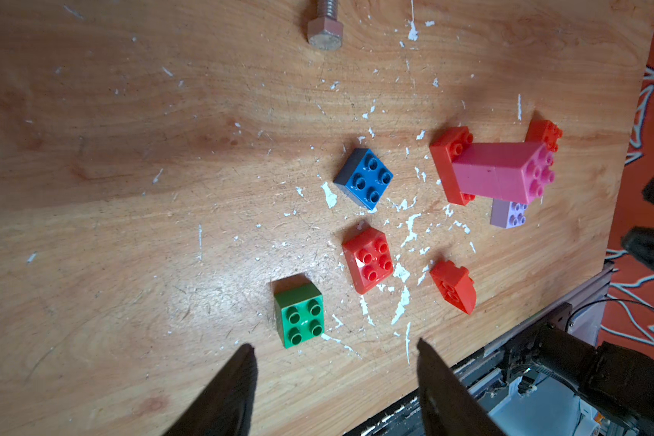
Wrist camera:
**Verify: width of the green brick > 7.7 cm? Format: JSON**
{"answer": false}

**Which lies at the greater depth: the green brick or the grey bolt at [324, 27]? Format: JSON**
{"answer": "green brick"}

